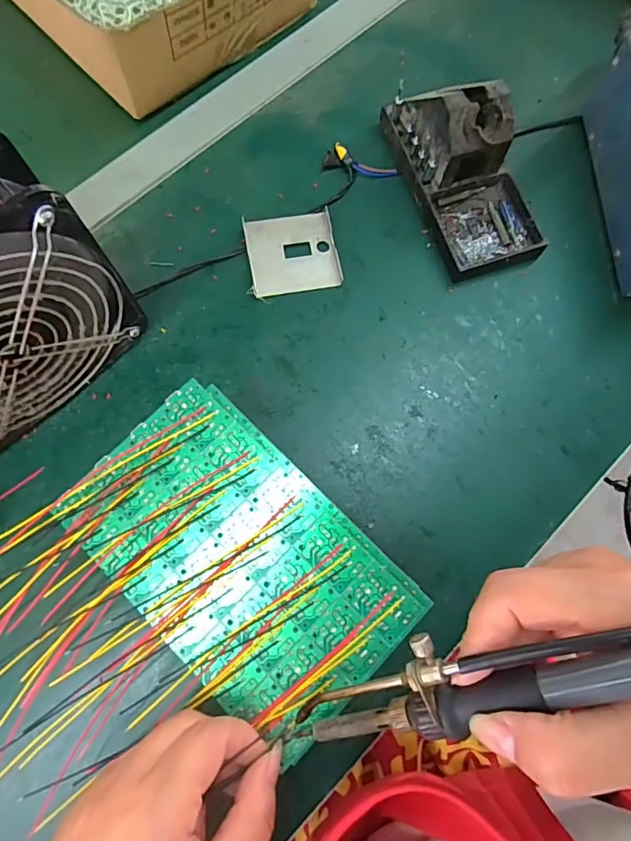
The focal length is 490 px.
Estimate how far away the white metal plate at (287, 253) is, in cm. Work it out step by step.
Endpoints: (248, 261), (336, 247)
True size ≈ 7.0 cm
Apparent size = √((336 − 248)² + (261 − 247)²) = 89 px
Distance = focal length × true size ÷ apparent size = 490 × 7.0 ÷ 89 = 38.5 cm
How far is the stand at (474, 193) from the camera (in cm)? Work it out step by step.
Endpoints: (439, 89), (486, 274)
True size ≈ 14.5 cm
Apparent size = √((486 − 439)² + (274 − 89)²) = 191 px
Distance = focal length × true size ÷ apparent size = 490 × 14.5 ÷ 191 = 37.2 cm
